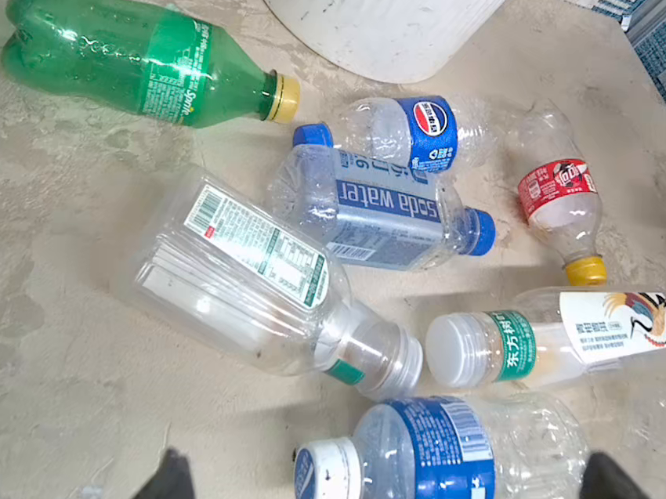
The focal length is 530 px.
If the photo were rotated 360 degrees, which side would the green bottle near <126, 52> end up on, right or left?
left
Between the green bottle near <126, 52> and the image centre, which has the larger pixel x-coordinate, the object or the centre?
the centre
